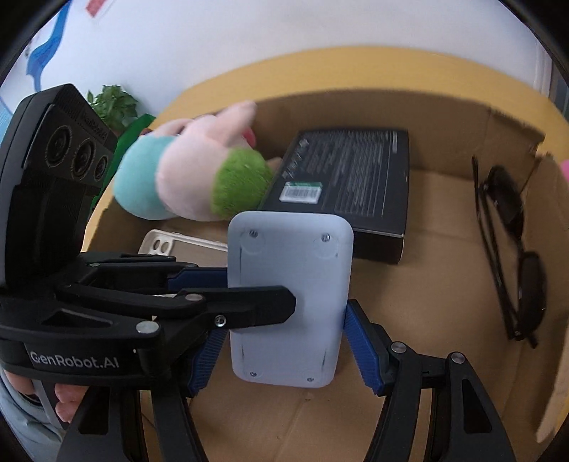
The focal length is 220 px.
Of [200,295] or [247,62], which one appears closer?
[200,295]

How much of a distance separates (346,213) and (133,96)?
1257 millimetres

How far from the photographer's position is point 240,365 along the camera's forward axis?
0.119 m

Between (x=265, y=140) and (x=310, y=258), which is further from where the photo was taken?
(x=265, y=140)

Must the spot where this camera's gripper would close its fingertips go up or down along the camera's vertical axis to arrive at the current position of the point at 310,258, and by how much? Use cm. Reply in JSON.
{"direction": "up", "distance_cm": 3.1}

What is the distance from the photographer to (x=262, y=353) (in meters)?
0.114

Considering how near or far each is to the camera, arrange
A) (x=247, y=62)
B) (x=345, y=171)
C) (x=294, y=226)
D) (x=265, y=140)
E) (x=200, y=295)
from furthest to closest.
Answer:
(x=247, y=62) → (x=265, y=140) → (x=345, y=171) → (x=294, y=226) → (x=200, y=295)

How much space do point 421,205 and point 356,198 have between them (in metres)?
0.073

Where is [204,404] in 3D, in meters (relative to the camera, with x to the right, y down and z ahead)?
(-0.067, 0.133, 0.140)

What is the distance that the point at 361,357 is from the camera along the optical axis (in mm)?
80

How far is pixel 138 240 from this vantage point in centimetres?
24.4

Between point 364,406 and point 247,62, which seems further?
point 247,62

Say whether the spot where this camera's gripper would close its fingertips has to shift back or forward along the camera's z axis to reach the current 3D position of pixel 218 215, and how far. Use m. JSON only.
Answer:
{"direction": "forward", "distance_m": 0.043}

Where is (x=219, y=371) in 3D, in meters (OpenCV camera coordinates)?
(-0.052, 0.100, 0.150)

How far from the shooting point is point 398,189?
11.2cm

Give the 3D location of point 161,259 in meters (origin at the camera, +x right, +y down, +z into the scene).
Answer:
(-0.079, 0.009, 0.125)

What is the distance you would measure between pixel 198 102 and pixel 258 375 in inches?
24.88

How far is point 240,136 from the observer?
0.154m

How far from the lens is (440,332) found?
10.9 centimetres

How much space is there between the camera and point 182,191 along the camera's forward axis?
157 mm

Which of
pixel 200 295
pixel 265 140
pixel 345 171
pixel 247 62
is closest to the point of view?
pixel 200 295

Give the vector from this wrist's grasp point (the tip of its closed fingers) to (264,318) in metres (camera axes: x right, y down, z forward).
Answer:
(-0.010, -0.004, -0.035)

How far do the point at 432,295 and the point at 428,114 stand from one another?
13.2 centimetres

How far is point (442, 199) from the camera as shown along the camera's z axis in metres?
0.143

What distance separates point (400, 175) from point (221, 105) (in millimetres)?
436

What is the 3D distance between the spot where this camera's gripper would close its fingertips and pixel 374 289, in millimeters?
61

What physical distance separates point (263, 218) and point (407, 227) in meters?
0.111
